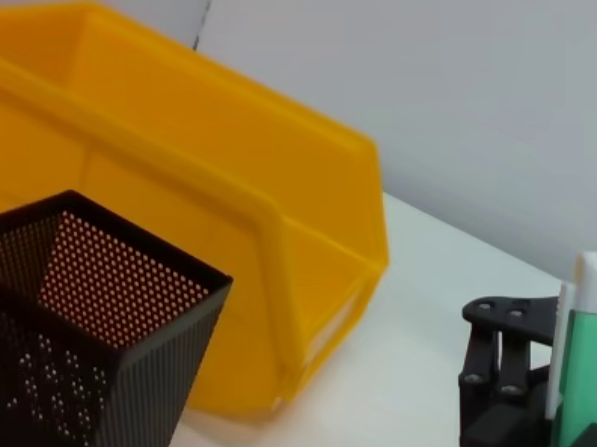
Give the depth of pixel (85, 107) relative to the camera.
a. 38.5 cm
b. 56.5 cm
c. 26.2 cm
=> a.
between pixel (581, 342) and pixel (14, 372) which is further from camera
a. pixel (14, 372)
b. pixel (581, 342)
=> a.
Which is closer: pixel (446, 26), pixel (210, 142)?
a. pixel (210, 142)
b. pixel (446, 26)
=> a.
What's the camera depth reading for pixel (558, 51)?
a. 165.4 cm
b. 34.4 cm
c. 75.4 cm
d. 362.5 cm
=> c.
